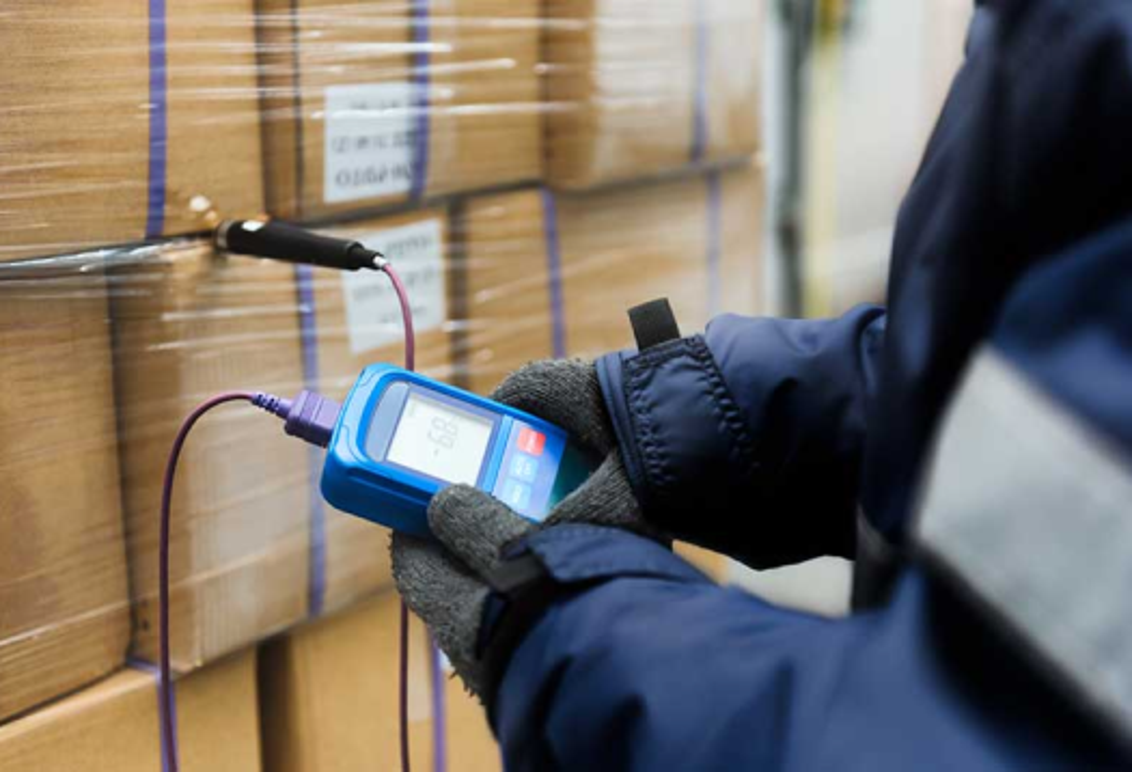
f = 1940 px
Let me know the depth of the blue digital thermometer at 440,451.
111.1 centimetres

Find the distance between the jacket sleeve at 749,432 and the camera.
113.0 centimetres

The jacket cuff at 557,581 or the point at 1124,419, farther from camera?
the jacket cuff at 557,581

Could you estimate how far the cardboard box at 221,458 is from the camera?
128.5 centimetres

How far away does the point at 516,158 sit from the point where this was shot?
150.1 centimetres

